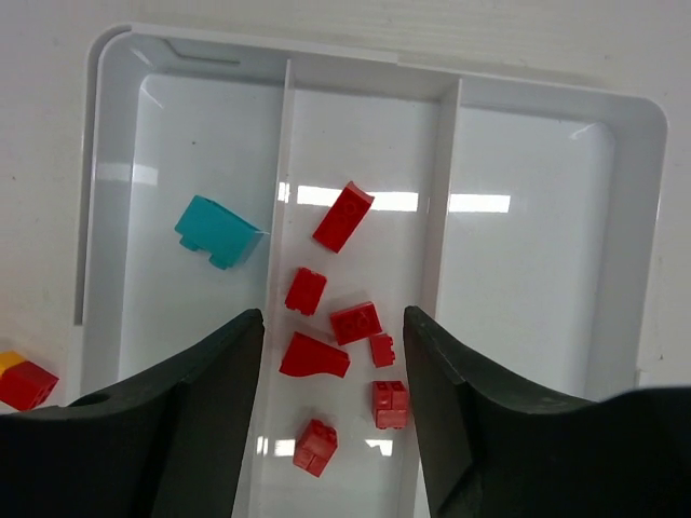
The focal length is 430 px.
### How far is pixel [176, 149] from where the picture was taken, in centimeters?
That's 22.0 centimeters.

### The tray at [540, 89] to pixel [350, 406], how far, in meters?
The distance is about 0.187 meters.

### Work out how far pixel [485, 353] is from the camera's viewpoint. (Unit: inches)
The camera is 9.3 inches from pixel [485, 353].

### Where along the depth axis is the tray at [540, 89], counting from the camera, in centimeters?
I'd estimate 20.0 centimeters.

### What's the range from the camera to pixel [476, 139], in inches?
Depth: 9.0 inches.

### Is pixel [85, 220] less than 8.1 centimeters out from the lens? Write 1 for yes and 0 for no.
0

